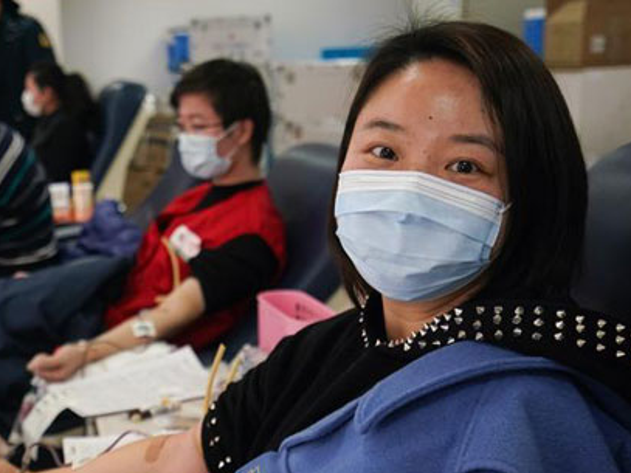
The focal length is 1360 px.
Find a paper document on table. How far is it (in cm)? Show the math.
Position in the image: (137, 385)
Edges: (55, 394), (206, 371)
Size in the image = √((206 − 55)² + (394 − 371)²) = 153 px
True size ≈ 23.8 cm
Distance from the camera = focal length × true size / size in the image = 1360 × 23.8 / 153 = 211.6 cm
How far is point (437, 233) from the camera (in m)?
1.46
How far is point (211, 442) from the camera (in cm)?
168.9
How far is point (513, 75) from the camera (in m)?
1.45
